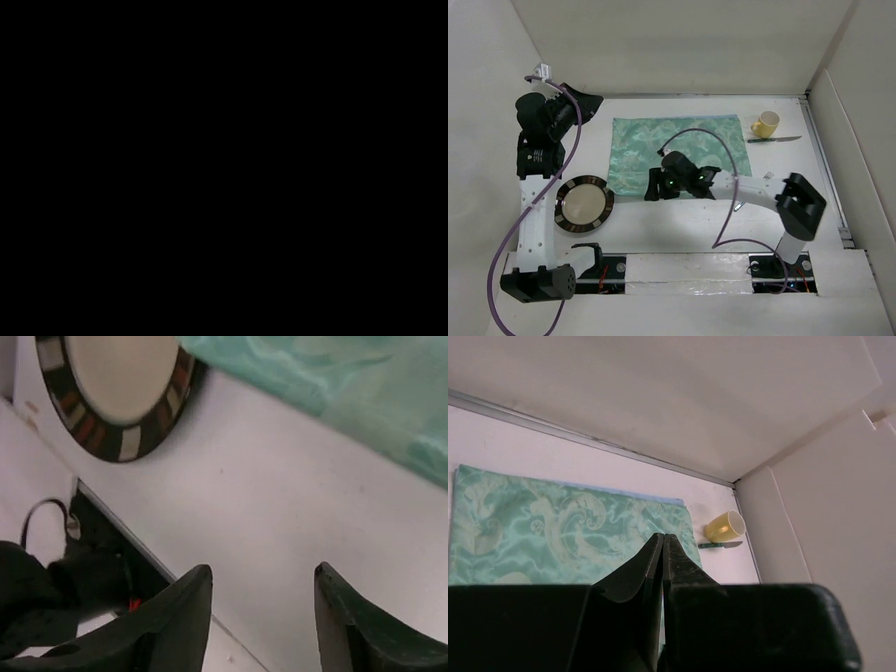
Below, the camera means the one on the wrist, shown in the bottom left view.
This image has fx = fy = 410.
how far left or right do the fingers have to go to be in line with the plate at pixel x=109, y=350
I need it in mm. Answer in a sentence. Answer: Seen from the wrist camera, the plate at pixel x=109, y=350 is offset from the fingertips by 131 mm to the left.
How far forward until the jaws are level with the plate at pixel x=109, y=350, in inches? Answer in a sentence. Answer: In the pointing direction, the distance still to close between the jaws and the plate at pixel x=109, y=350 is 9.4 in.
